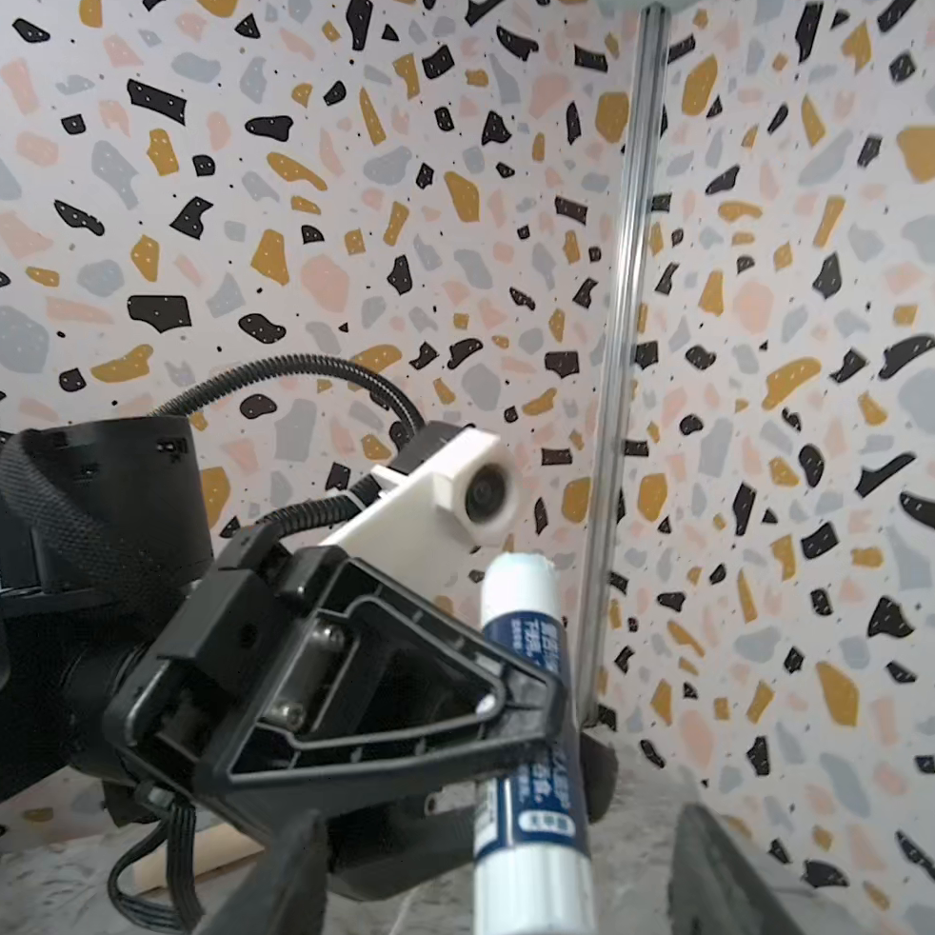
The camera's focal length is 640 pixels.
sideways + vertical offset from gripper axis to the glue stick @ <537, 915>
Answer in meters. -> Right: 0.008 meters, down: 0.034 meters.
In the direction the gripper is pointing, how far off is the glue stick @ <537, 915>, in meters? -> 0.010 meters.
